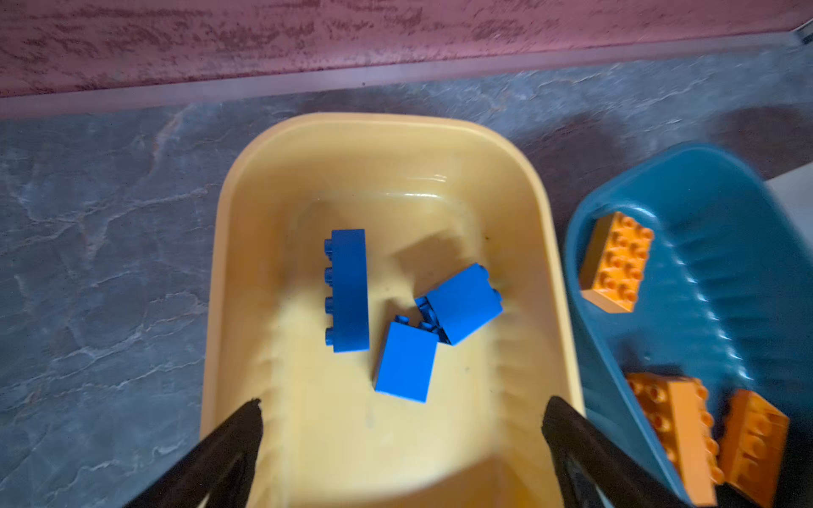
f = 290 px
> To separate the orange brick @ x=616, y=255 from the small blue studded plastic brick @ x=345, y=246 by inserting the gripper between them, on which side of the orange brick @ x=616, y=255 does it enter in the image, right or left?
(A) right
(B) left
B
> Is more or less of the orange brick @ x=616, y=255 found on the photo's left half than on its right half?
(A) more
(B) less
B
